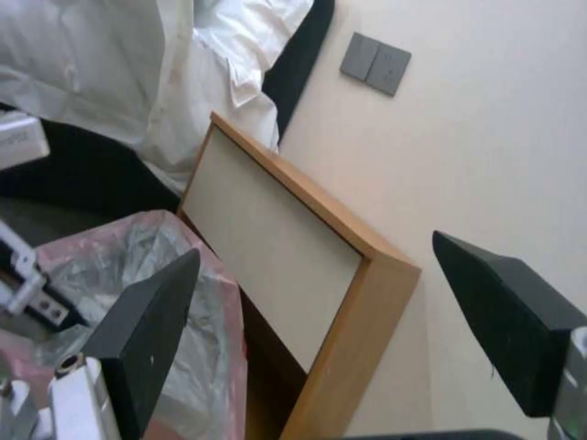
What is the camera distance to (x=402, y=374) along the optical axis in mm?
658

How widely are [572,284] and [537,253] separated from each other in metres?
0.059

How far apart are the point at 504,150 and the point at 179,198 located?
69.7 centimetres

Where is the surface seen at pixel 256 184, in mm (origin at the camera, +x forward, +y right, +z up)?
(510, -64, 48)

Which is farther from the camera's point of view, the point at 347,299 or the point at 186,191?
the point at 186,191

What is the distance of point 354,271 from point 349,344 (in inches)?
4.60

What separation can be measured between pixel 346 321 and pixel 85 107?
1.524 ft

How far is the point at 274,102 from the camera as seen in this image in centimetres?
86.5

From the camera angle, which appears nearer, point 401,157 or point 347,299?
point 347,299

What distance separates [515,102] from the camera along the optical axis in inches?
22.79

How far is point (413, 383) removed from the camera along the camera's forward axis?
25.26 inches

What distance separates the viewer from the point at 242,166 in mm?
532

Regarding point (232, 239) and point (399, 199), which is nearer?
point (232, 239)

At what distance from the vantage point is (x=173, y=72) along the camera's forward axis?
0.492 metres

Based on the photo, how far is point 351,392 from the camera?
2.025 ft

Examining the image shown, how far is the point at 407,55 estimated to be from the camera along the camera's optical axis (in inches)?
28.64

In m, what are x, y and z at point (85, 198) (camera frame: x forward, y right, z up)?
(0.587, -0.415, 0.034)
